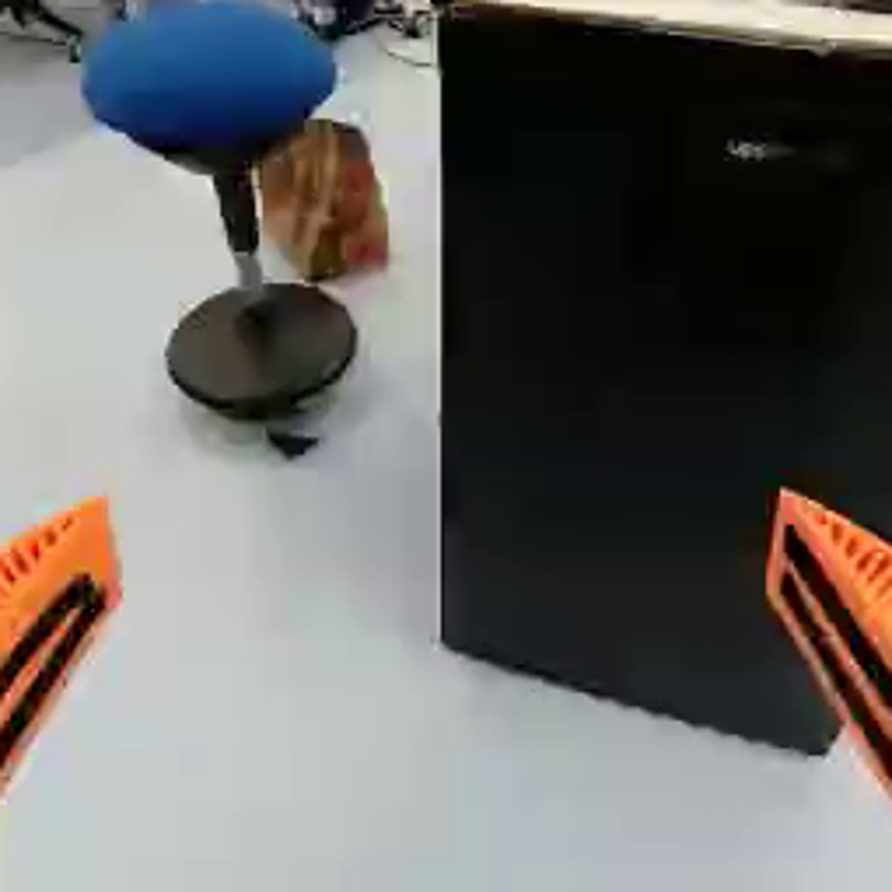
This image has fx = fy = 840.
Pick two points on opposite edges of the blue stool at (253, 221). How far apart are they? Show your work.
Real span ≈ 57.9 cm
Endpoints: (186, 2), (307, 397)
Span in the image = √((307 - 186)² + (397 - 2)²) = 413 px
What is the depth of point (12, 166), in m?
2.02
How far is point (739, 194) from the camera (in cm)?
54.8
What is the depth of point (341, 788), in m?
0.92
